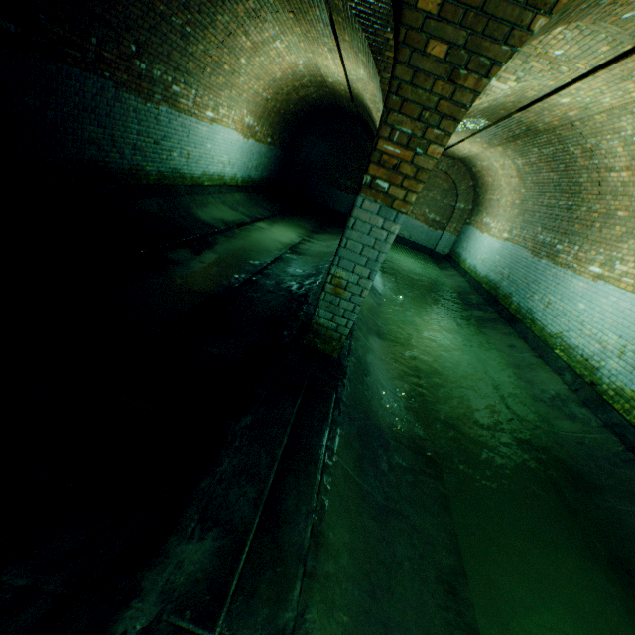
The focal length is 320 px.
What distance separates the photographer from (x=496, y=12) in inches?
78.2

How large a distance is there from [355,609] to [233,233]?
8.25 m

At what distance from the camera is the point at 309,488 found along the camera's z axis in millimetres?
2191

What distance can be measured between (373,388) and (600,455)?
11.4ft

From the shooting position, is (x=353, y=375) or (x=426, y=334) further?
(x=426, y=334)

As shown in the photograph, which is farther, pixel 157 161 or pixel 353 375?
pixel 157 161

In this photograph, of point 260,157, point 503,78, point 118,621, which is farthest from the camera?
point 260,157

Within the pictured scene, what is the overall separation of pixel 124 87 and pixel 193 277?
11.5ft

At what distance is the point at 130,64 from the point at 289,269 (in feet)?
14.6

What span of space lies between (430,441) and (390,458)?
0.81 meters

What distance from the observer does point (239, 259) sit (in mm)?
7043

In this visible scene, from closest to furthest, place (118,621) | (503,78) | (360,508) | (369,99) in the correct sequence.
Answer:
1. (118,621)
2. (360,508)
3. (503,78)
4. (369,99)

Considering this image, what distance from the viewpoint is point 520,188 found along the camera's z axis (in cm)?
1041

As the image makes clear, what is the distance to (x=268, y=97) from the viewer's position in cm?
1050

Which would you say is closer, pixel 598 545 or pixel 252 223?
pixel 598 545

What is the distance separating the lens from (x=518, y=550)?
9.68ft

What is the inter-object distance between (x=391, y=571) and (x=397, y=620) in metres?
0.27

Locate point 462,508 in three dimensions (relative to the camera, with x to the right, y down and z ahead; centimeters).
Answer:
(144, 189, 315)

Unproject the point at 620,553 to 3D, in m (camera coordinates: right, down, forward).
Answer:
(3.04, 2.36, 3.18)

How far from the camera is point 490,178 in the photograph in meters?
12.8

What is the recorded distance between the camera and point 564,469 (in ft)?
13.5

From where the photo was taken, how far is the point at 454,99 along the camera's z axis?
230 cm

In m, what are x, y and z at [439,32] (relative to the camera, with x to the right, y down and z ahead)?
(0.81, -1.90, 2.12)
